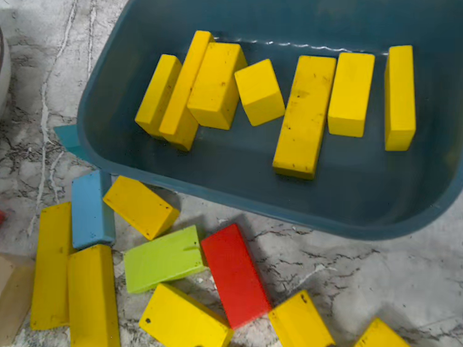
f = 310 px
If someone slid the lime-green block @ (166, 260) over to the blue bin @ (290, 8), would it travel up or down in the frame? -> up
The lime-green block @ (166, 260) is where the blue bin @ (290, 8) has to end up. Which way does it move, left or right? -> left
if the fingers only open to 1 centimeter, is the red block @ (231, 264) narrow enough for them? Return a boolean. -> false
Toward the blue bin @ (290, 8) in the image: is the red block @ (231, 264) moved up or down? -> up
